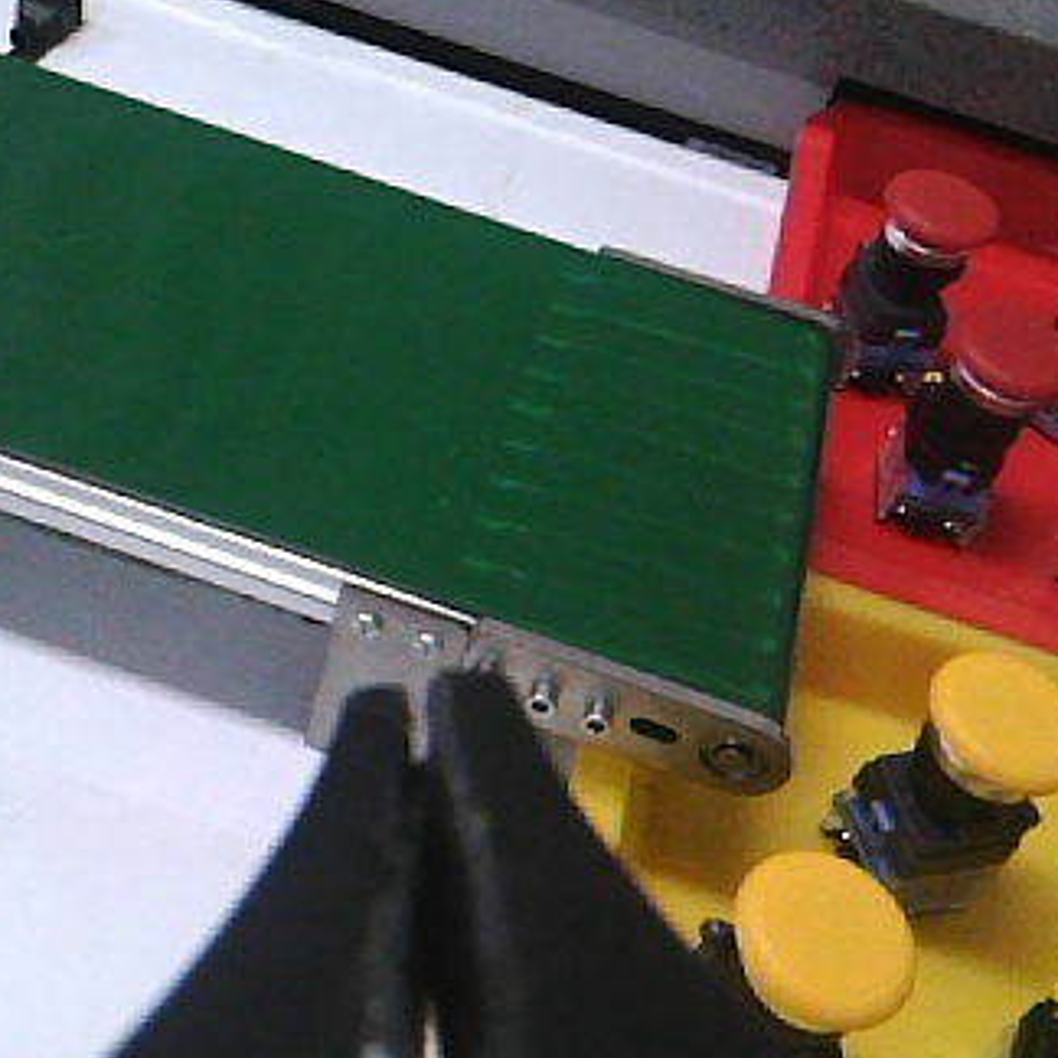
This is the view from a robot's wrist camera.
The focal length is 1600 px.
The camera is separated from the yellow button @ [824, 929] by 33.4 centimetres.
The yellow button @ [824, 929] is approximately 3.7 centimetres in width.
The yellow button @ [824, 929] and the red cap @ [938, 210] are 26.7 centimetres apart.
